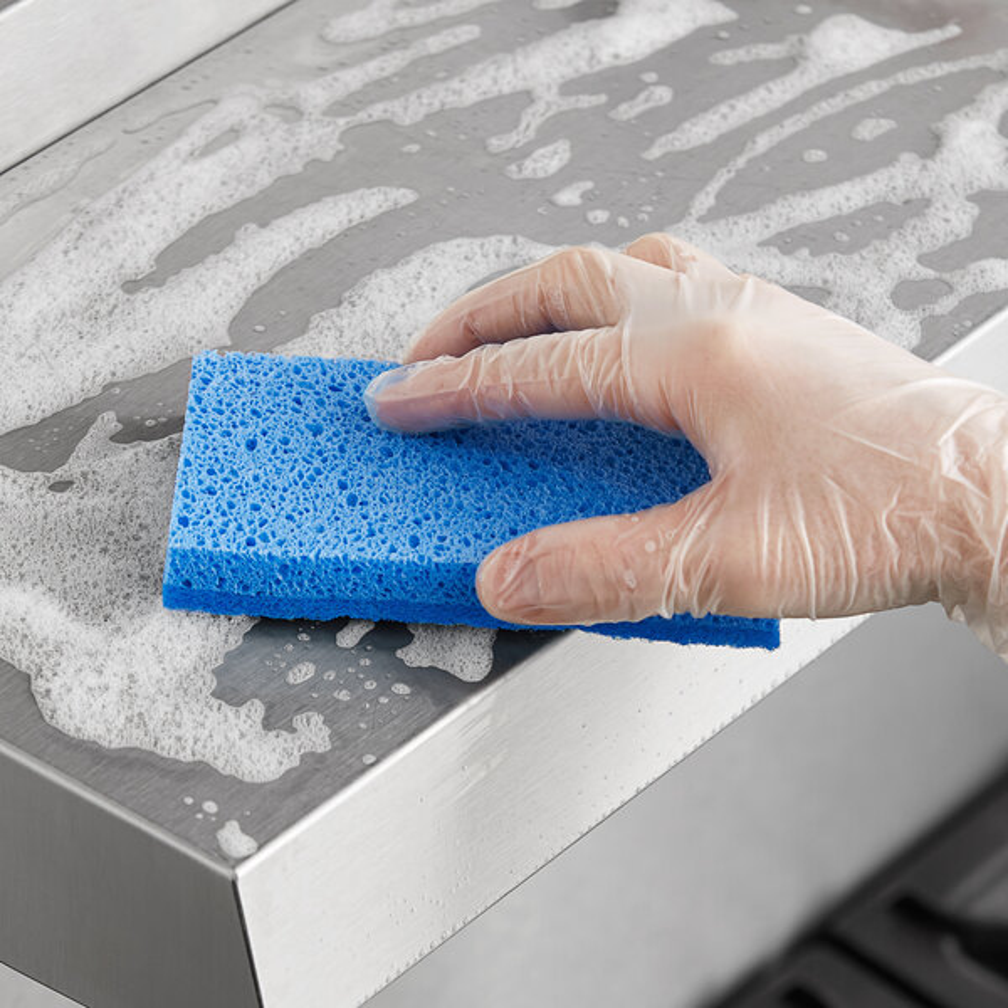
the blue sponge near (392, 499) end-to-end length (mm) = 145
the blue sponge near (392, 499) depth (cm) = 48.5
